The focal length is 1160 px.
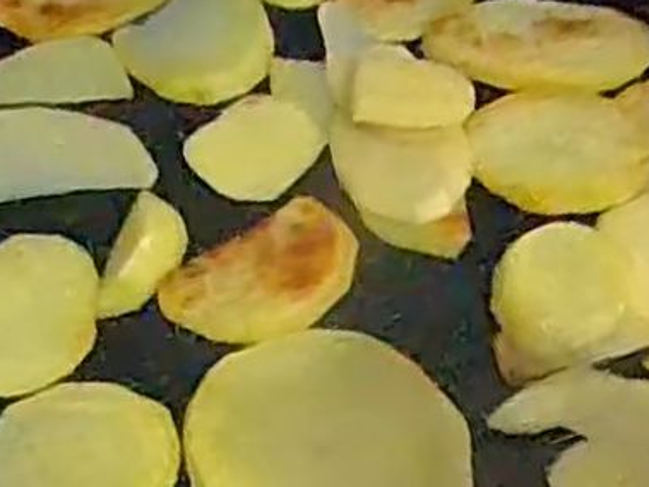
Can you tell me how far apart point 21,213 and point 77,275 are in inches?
1.11

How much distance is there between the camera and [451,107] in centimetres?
35.3

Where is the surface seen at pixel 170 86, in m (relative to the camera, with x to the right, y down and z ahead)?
(-0.048, -0.049, 0.369)

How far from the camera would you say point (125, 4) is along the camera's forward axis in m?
0.39

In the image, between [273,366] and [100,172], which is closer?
[273,366]

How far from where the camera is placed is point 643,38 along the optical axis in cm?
37.5

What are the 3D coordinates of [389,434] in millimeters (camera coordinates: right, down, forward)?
(16, 48, 291)

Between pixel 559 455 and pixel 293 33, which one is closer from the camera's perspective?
pixel 559 455

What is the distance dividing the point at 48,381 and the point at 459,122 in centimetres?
14.1

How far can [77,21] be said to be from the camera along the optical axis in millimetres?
383

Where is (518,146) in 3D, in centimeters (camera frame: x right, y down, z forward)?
(5.8, -2.9, 34.7)

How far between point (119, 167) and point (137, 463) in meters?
0.10

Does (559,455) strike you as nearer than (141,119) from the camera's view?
Yes

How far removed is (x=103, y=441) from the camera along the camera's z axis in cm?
29.3

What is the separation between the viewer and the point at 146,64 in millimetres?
374

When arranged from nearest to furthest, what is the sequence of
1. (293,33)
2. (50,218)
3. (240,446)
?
(240,446)
(50,218)
(293,33)

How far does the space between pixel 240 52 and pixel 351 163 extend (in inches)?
2.50

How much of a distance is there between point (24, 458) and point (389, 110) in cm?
14.5

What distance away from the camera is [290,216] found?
0.33m

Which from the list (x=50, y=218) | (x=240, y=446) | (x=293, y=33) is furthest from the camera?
(x=293, y=33)

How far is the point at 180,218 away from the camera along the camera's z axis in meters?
0.34

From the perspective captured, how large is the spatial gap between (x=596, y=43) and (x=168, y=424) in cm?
18.8

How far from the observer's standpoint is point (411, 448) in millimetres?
289
